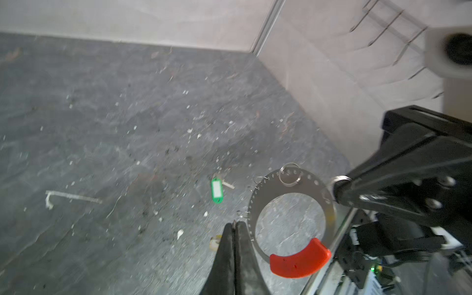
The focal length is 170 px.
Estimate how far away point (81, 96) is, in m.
0.33
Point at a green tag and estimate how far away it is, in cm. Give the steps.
Position in the image: (217, 190)
Edge pixels: (216, 177), (218, 203)
Apparent size = sqrt((218 - 216)^2 + (203 - 177)^2) = 26 px
True size ≈ 5.0 cm
Depth = focal length * true size / apparent size = 170 * 5.0 / 26 = 32.7 cm
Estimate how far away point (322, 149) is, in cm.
58.7
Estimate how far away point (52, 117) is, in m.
0.29
